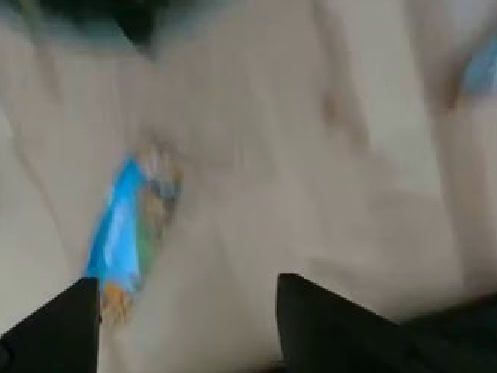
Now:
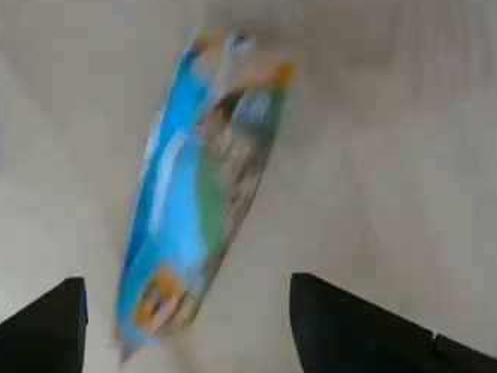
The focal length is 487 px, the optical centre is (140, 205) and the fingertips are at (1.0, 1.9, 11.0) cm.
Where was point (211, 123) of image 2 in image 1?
[145, 195]
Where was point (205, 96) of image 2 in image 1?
[141, 180]
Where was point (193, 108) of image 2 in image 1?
[134, 185]
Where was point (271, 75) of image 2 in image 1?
[176, 172]
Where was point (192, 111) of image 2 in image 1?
[133, 187]
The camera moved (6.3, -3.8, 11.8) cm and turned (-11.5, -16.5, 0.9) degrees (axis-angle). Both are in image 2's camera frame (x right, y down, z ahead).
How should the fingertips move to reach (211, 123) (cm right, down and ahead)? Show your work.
In image 1: (145, 195)
Lens distortion: small
Without the rotation = (145, 195) rotated by (11.5, 16.5, -0.9) degrees = (291, 91)
Shift in x = 291 - 211 = 80 px
Pixels from centre = 291 - 140 = 151 px
Depth = (focal length * move right - pixels from centre * move ahead) / shift = (487 * 6.3 - 151 * 11.8) / 80 = (3068.1 - 1781.8) / 80 = 1286.3 / 80 = 16.1 cm
Right of the camera = (x - centre x) * depth / focal length = (211 - 140) * 16.1 / 487 = 2.3 cm
Down from the camera = (y - centre y) * depth / focal length = (123 - 205) * 16.1 / 487 = -2.7 cm
Offset = (right, down, depth) - fingertips = (2.3, -2.7, 16.1) - (1.0, 1.9, 11.0) = (1.3, -4.6, 5.1) cm
Is that point where the fingertips would close? no
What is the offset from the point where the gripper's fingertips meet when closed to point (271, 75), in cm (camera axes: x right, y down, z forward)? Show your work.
In image 1: (176, 172)
Lens distortion: small
Without the rotation = (176, 172) rotated by (11.5, 16.5, -0.9) degrees = (328, 63)
Shift in x = 328 - 271 = 57 px
Pixels from centre = 328 - 140 = 188 px
Depth = (focal length * move right - pixels from centre * move ahead) / shift = (487 * 6.3 - 188 * 11.8) / 57 = (3068.1 - 2218.4) / 57 = 849.7 / 57 = 14.9 cm
Right of the camera = (x - centre x) * depth / focal length = (271 - 140) * 14.9 / 487 = 4.0 cm
Down from the camera = (y - centre y) * depth / focal length = (75 - 205) * 14.9 / 487 = -4.0 cm
Offset = (right, down, depth) - fingertips = (4.0, -4.0, 14.9) - (1.0, 1.9, 11.0) = (3.0, -5.9, 3.9) cm
Is that point where the fingertips would close? no
